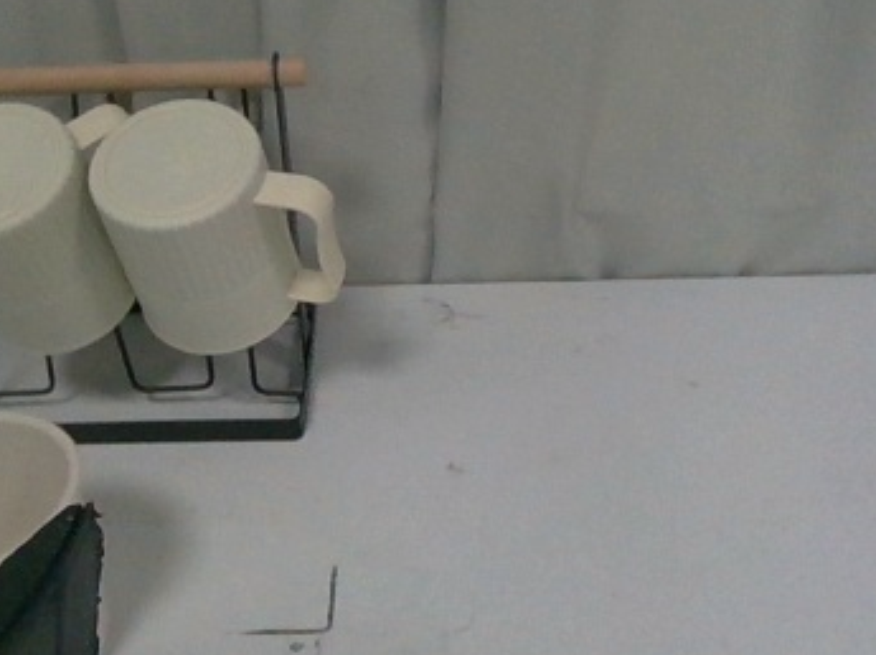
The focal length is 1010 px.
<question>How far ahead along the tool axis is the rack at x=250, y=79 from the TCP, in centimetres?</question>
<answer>38.5 cm</answer>
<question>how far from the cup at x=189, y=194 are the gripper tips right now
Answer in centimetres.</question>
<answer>33.5 cm</answer>
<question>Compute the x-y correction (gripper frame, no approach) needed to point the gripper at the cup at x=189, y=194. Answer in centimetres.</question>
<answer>Left by 9.2 cm, then down by 10.7 cm</answer>
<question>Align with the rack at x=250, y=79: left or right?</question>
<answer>Left</answer>
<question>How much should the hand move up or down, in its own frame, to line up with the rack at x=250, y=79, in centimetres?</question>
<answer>Down by 8.6 cm</answer>
